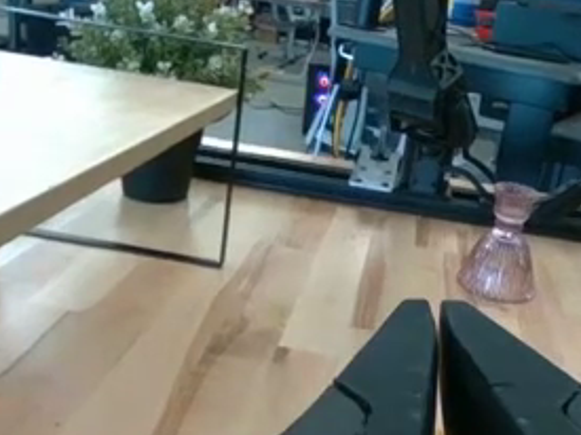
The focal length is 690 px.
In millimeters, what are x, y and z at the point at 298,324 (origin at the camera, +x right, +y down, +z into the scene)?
(7, 74, 481)

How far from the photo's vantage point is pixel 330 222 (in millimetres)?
634

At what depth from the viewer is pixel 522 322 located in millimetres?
531

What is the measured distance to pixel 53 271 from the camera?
0.52 meters

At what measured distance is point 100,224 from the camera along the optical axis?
1.952 ft

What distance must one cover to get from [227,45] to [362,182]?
204 millimetres

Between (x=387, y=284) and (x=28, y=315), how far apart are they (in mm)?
257

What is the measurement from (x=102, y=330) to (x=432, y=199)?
0.39 metres

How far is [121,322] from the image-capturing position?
46.5cm

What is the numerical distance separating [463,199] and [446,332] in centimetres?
65.4

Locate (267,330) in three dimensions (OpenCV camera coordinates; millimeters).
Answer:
(-14, 76, 469)

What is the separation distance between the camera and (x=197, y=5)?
670 mm

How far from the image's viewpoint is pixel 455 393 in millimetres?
90

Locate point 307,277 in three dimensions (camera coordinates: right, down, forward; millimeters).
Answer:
(15, 47, 540)

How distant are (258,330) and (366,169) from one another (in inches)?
13.20

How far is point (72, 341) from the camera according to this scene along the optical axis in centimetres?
44.2

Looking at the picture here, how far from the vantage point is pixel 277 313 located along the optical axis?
0.49 metres
